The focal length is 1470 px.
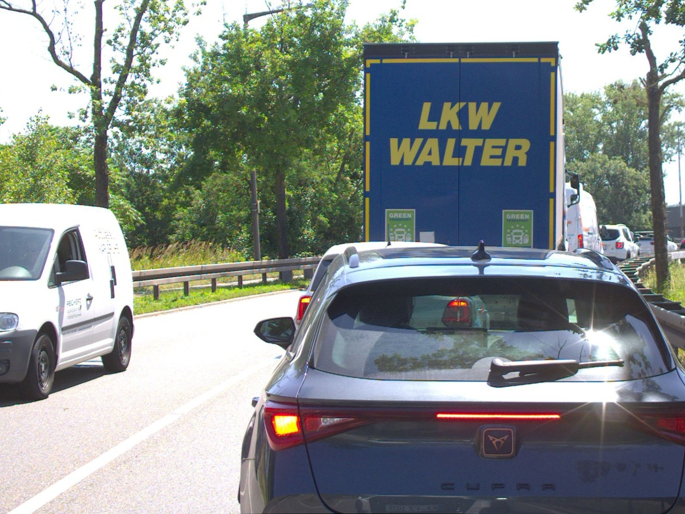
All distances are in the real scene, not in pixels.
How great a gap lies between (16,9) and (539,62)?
11885 millimetres

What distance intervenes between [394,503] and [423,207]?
593 inches

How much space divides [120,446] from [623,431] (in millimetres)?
6534

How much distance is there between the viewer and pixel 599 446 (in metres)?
4.47

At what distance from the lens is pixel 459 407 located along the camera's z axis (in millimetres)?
4502

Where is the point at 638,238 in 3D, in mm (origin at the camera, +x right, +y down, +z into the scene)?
(9589, -602, 47472)

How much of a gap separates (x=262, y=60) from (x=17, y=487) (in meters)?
30.8

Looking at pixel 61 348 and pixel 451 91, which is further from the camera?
pixel 451 91

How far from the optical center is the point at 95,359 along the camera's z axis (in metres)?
14.5

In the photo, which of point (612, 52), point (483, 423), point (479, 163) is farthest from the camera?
point (479, 163)

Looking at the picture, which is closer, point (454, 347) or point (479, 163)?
point (454, 347)

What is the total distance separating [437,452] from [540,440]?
0.32 metres

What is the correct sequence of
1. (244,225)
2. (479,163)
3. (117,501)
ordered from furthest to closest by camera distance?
(244,225) → (479,163) → (117,501)

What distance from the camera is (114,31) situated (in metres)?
29.2

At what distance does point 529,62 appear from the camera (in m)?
19.1

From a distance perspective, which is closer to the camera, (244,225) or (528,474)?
(528,474)

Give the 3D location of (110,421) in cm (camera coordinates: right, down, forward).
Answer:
(-188, 132, 1188)

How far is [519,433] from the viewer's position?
4.49m

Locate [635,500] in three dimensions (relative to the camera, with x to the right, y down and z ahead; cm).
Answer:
(89, 73, 445)

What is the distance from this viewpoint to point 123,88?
29037 mm

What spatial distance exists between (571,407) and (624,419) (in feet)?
0.94

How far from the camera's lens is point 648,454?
4516 millimetres

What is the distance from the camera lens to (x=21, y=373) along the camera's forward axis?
43.4 feet
